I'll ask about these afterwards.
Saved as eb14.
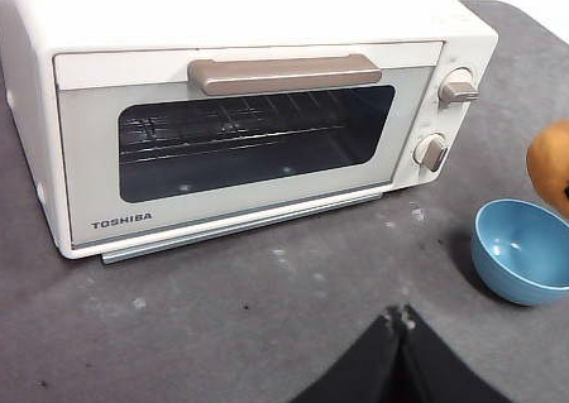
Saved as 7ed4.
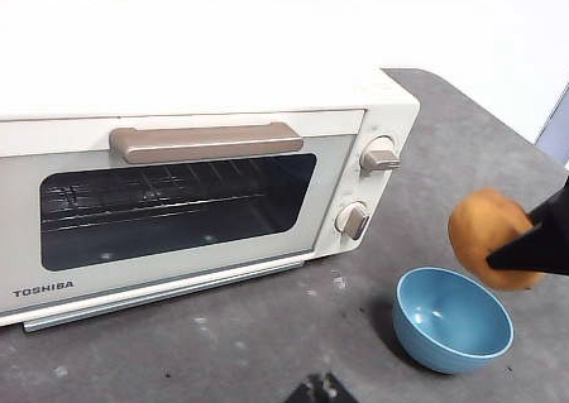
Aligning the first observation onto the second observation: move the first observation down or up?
down

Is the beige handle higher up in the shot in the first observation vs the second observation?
yes

